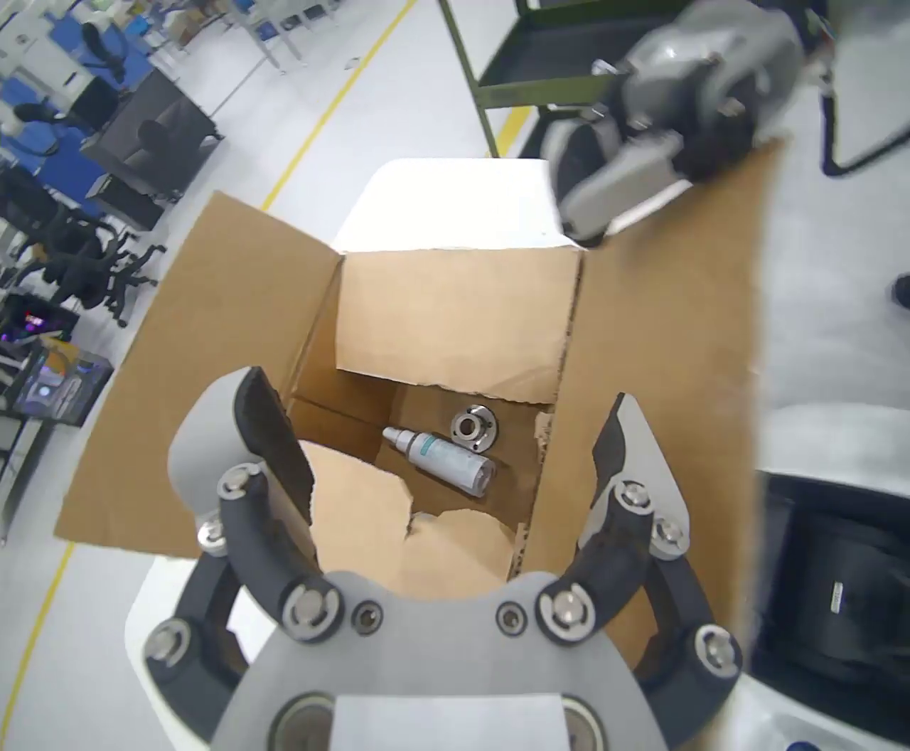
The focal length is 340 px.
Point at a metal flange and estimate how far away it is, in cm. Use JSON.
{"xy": [473, 427], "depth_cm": 38.3}
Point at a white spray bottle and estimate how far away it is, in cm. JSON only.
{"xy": [441, 455], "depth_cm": 36.3}
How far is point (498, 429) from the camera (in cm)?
37.7
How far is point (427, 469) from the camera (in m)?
0.37
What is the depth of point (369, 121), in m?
2.04
